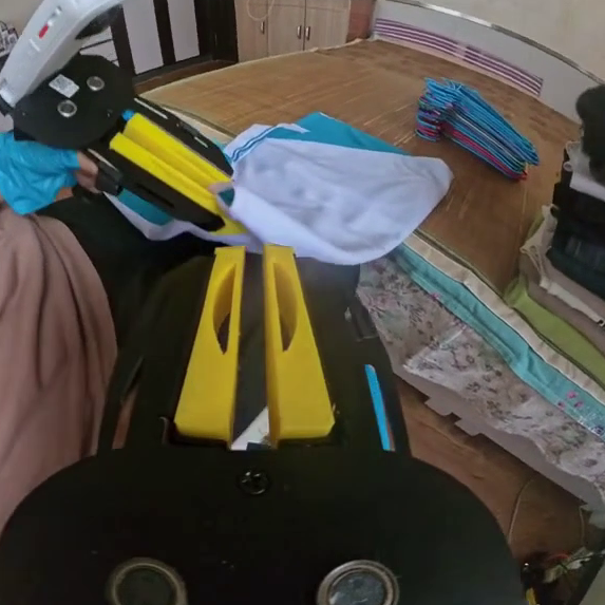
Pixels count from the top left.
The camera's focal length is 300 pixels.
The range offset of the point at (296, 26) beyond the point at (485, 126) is 1.07 metres.
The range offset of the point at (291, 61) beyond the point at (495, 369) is 0.60 metres.
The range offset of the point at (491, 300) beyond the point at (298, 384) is 0.40 metres.
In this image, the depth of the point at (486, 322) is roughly 0.49 metres.
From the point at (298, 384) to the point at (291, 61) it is 1.58 metres.
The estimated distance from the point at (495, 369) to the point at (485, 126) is 0.61 metres.
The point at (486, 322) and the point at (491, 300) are 0.04 metres apart.
